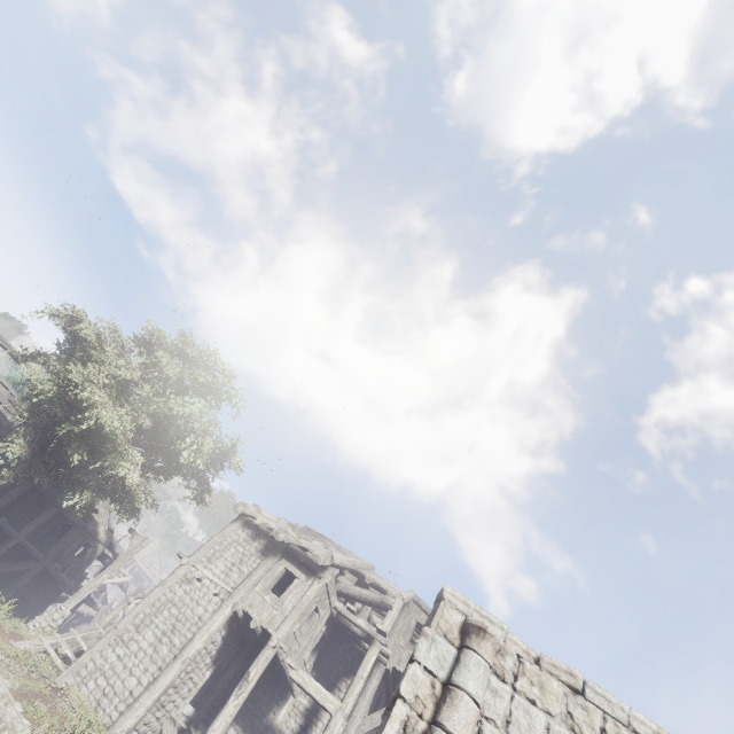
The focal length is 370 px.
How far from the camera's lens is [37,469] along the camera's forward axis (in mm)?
14156

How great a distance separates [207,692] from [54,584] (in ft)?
50.2

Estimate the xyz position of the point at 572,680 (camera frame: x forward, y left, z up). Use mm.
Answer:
(6668, -3740, -5699)

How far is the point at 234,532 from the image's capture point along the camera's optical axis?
16297 millimetres

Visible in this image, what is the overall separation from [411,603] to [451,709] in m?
13.4

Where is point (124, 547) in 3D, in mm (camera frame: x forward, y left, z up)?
(55000, 36352, -27070)

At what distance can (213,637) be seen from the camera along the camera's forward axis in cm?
1317

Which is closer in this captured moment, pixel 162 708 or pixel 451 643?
pixel 451 643

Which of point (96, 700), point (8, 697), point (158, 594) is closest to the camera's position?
point (8, 697)

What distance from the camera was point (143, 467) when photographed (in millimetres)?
18922

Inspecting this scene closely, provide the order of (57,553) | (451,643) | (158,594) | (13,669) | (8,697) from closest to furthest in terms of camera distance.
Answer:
1. (451,643)
2. (8,697)
3. (13,669)
4. (158,594)
5. (57,553)

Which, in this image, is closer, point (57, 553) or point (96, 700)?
point (96, 700)

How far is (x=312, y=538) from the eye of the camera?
1912cm

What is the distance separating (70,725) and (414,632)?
15502 millimetres

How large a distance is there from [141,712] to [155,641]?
1910mm

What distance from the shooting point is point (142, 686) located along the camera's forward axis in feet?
38.1

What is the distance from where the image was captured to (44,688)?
10375mm

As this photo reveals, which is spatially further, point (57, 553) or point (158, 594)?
point (57, 553)

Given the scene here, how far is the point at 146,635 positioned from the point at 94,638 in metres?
3.28

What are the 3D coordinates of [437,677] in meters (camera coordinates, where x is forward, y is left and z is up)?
(6.61, -1.27, -5.59)

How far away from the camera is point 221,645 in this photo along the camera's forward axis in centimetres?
1374

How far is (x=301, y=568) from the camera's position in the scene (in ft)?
49.3

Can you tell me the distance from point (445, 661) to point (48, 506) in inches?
1034
